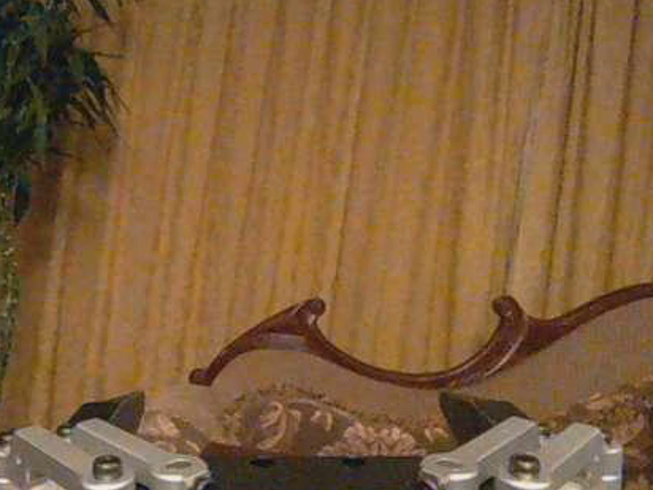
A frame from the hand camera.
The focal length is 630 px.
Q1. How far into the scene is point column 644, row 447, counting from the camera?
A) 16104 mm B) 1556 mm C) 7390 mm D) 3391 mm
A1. B

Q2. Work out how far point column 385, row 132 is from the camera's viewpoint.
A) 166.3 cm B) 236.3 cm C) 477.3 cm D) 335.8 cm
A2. B

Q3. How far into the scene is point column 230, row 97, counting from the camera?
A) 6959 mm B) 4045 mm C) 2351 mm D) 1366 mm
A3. C

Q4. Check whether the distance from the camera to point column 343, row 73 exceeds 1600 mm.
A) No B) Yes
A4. B

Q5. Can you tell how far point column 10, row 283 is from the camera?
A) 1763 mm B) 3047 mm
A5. A

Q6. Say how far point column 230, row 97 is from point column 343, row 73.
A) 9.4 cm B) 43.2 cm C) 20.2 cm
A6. B

